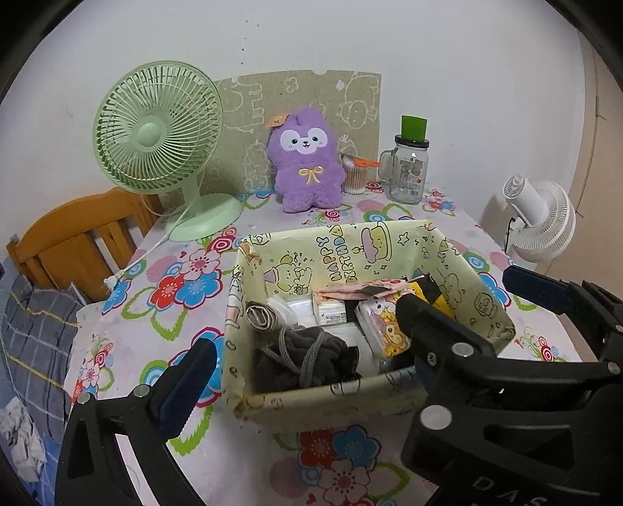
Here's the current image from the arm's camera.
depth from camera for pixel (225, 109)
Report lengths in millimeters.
Estimated at 402 millimeters.
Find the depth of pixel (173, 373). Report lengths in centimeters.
7.7 centimeters.
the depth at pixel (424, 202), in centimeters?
I'd estimate 47.6 centimeters.
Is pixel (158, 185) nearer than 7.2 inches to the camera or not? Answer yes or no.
No
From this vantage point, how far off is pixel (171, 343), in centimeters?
I'd say 23.6 centimeters.
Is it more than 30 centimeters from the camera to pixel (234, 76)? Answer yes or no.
Yes
